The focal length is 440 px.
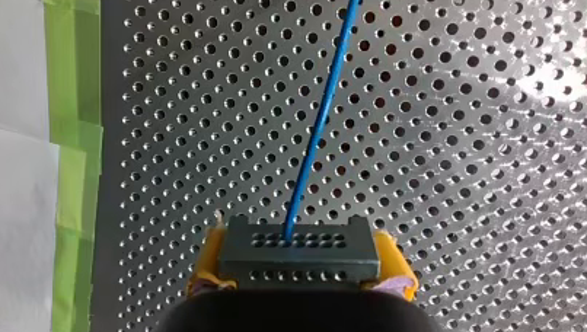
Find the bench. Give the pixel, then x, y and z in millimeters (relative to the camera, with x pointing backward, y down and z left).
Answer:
[455, 174], at (-350, 6, -129)

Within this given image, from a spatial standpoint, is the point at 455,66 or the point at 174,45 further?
the point at 174,45

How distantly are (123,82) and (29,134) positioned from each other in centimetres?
10.9

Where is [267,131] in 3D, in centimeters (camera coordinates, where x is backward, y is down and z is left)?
(-36.6, -2.8, 2.2)

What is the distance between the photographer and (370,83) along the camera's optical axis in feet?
1.125

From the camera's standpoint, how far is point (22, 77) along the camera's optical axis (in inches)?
15.28

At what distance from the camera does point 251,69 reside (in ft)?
1.161

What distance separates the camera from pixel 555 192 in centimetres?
34.2

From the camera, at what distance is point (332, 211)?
383 millimetres

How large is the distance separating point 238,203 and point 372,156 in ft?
0.406

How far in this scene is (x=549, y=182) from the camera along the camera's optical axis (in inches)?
13.51

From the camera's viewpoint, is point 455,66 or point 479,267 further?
point 479,267

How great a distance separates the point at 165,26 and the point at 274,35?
0.293 feet

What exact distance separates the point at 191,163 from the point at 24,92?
16.2 cm

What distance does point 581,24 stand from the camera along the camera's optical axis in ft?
1.014

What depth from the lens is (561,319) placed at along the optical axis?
1.209 ft

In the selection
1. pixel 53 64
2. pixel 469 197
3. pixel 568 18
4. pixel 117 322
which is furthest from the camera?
pixel 117 322

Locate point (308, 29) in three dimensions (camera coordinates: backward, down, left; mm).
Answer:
(-339, -104, -11)
